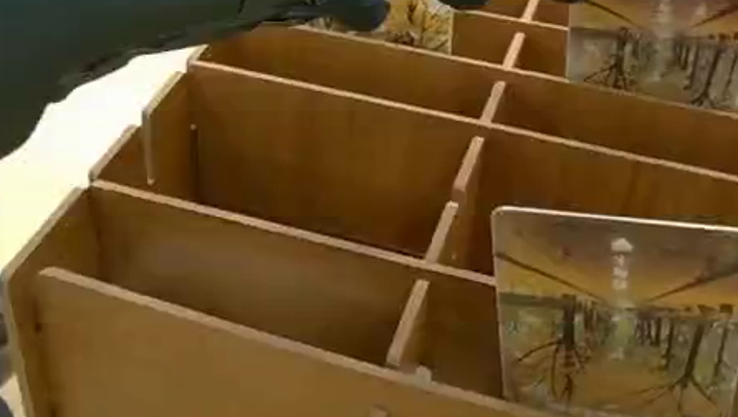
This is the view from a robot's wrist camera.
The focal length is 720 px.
Operator: Which is closer: the surface at x=123, y=381, the surface at x=541, y=23?
1: the surface at x=541, y=23
2: the surface at x=123, y=381
Robot: 2
Operator: distance camera the surface at x=579, y=258
1: 14cm
2: 26cm
Robot: 1
Operator: Quick one: the surface at x=143, y=401 or the surface at x=704, y=280, which is farther out from the camera?
1: the surface at x=143, y=401
2: the surface at x=704, y=280
Robot: 1
Operator: How distant is the surface at x=123, y=381 from the surface at x=134, y=220?
1: 4cm
2: 2cm
Robot: 1
